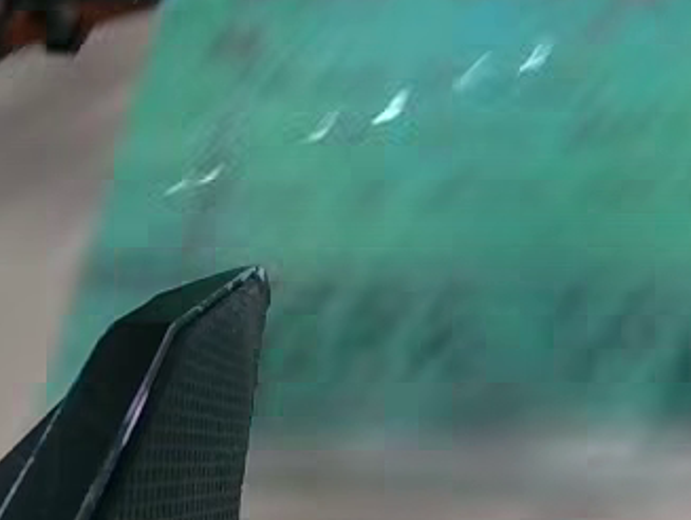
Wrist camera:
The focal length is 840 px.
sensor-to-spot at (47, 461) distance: 6.7 centimetres
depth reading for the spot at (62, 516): 6.3 centimetres
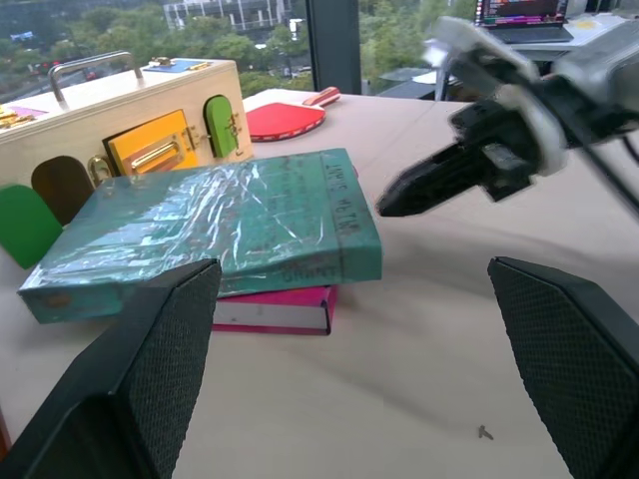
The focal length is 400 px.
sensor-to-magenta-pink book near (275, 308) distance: 25.3 centimetres
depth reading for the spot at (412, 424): 20.6 centimetres
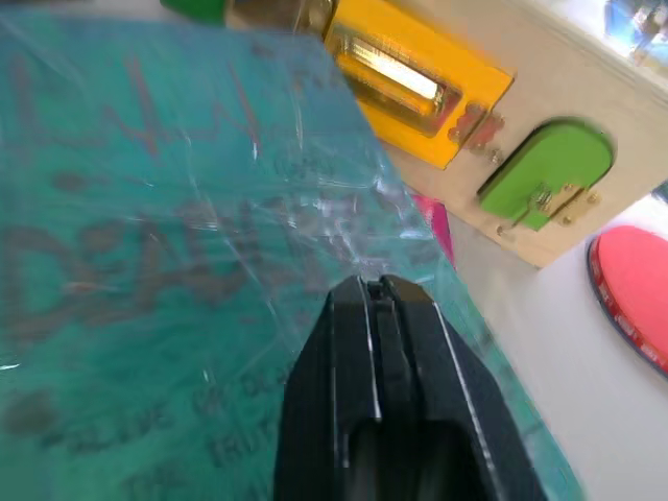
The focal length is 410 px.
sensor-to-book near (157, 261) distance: 11.3 centimetres
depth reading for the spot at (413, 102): 21.3 centimetres
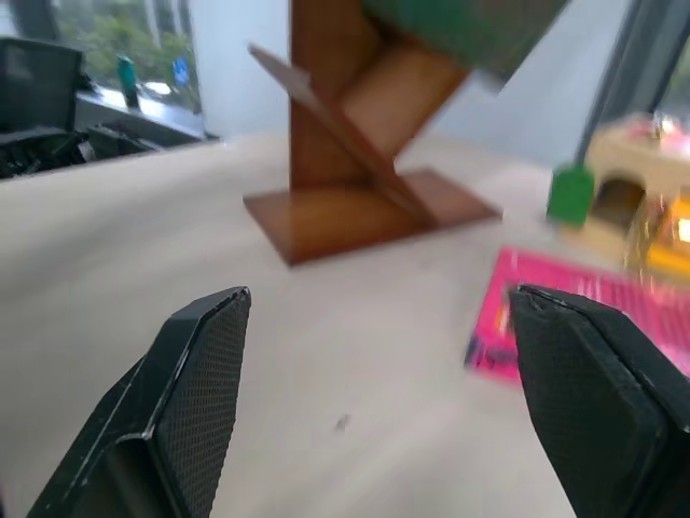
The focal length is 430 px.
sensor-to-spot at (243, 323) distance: 10.2 centimetres
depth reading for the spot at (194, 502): 6.7 centimetres
